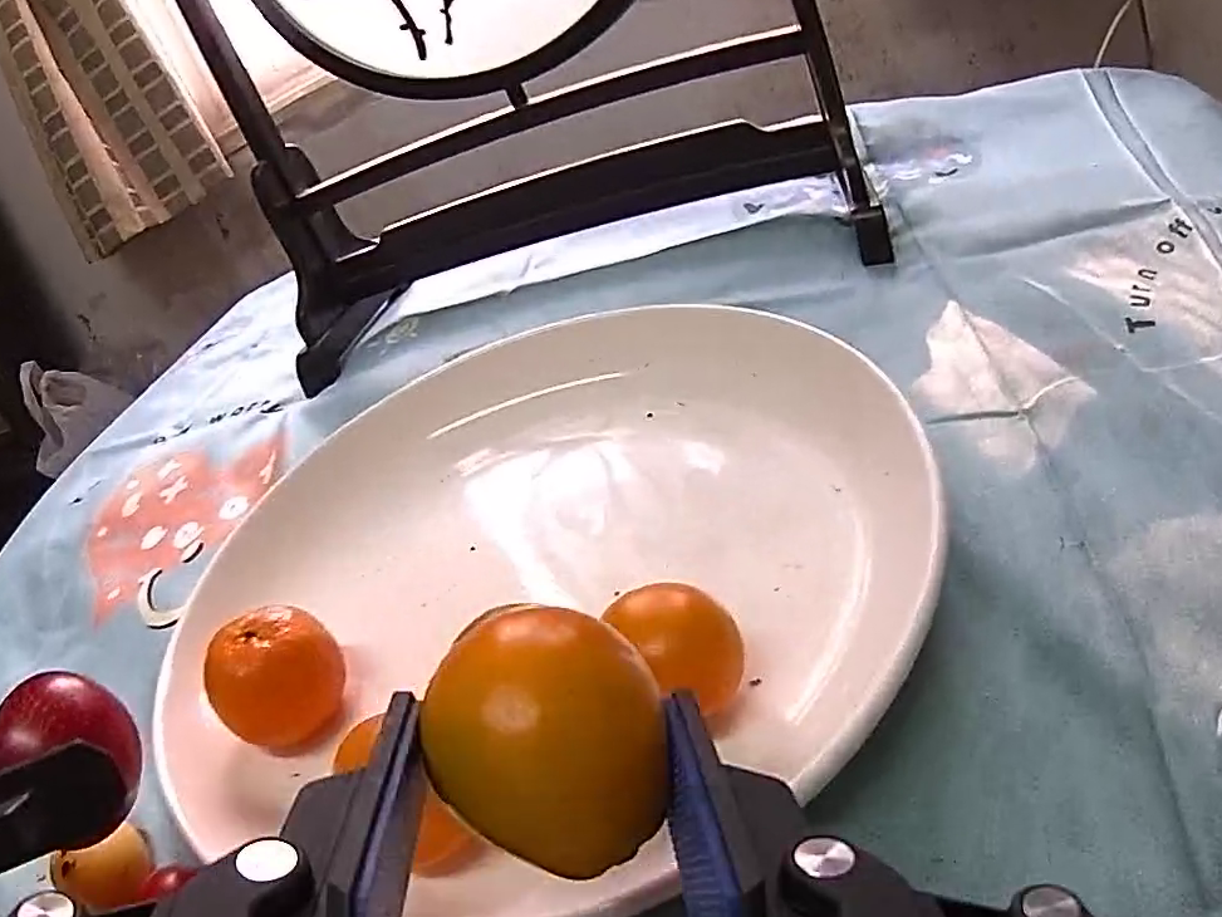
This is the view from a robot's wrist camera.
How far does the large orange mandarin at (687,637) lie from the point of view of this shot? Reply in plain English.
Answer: The large orange mandarin at (687,637) has a depth from the camera of 6.8 inches.
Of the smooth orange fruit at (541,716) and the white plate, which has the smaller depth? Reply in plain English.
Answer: Comparing the smooth orange fruit at (541,716) with the white plate, the nearer to the camera is the smooth orange fruit.
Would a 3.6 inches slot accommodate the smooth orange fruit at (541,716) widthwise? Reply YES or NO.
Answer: YES
